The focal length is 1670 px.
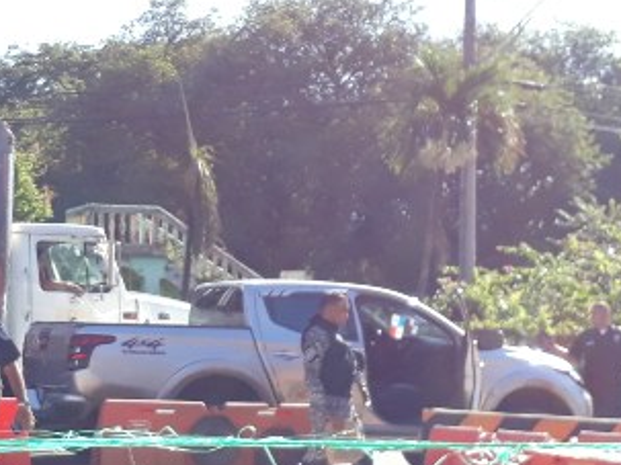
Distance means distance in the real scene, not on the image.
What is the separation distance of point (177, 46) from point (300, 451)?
3929 centimetres

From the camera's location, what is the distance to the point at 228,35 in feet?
158

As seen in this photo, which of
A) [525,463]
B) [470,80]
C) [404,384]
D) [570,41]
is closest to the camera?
[525,463]

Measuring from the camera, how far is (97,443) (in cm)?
534

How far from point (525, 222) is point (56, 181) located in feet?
44.9

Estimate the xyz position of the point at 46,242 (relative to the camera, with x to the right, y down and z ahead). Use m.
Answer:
(-3.04, 0.12, 19.07)

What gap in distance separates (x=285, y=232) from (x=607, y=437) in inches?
1413

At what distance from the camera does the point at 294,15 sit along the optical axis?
4796cm

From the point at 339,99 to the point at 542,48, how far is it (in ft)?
37.4

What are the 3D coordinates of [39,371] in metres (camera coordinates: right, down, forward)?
(-2.34, 1.21, 14.37)

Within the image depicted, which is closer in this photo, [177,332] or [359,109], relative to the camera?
[177,332]

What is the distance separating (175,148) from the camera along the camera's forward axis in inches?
1834

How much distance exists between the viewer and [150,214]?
32403 mm

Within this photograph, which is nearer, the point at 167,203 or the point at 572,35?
the point at 167,203

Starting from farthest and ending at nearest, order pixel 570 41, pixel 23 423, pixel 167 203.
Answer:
1. pixel 570 41
2. pixel 167 203
3. pixel 23 423

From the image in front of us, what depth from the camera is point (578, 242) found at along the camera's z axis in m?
31.8

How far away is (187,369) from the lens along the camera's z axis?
14.3 metres

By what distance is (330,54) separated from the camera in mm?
47774

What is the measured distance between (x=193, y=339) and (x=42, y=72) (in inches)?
1733

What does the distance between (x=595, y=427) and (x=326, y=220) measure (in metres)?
34.4

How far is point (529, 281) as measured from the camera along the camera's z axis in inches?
1163

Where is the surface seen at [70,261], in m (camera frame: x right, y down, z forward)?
(-2.77, 0.33, 19.17)
